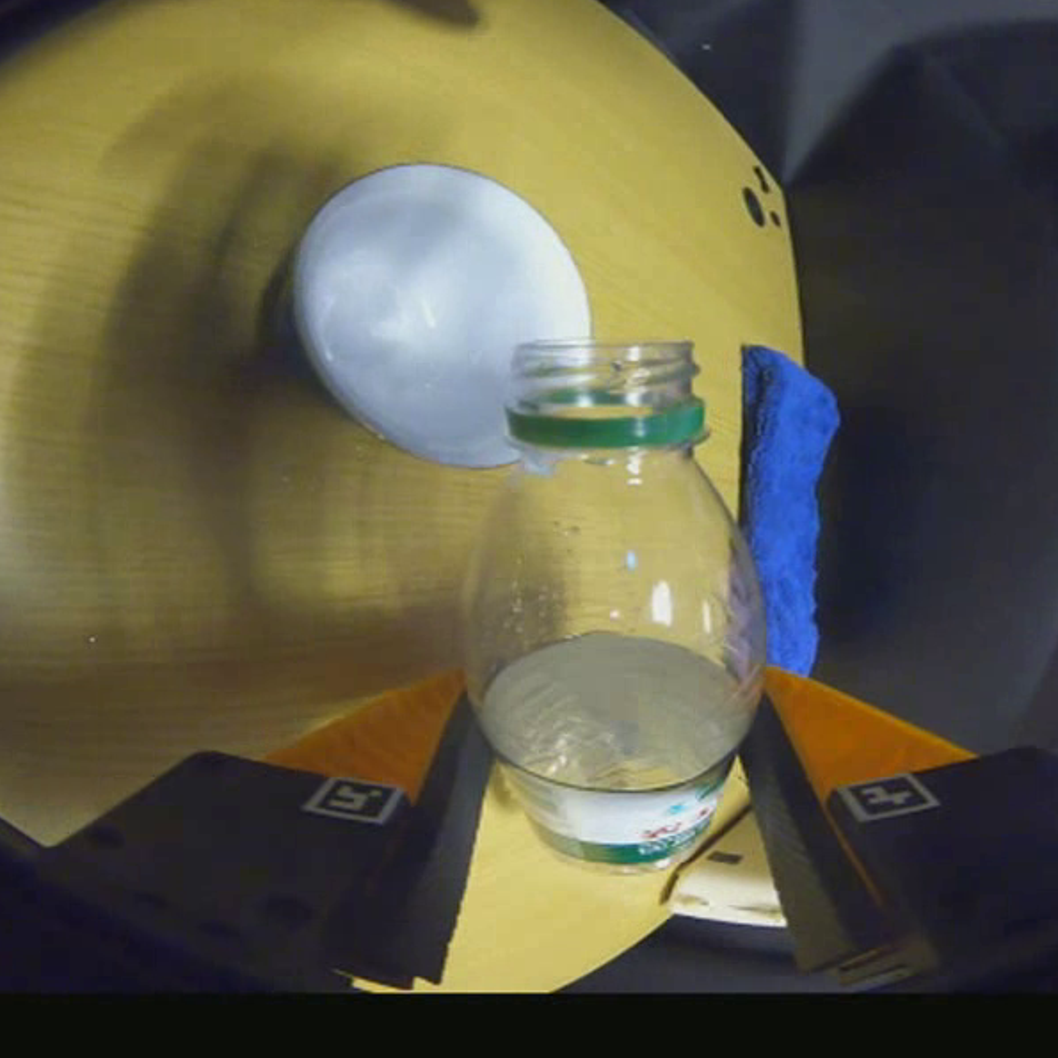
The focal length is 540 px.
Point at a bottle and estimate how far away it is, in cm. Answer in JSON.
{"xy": [614, 585], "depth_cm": 9.6}
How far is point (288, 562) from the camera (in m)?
0.121
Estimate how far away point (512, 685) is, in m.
0.102
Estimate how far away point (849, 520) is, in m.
0.458
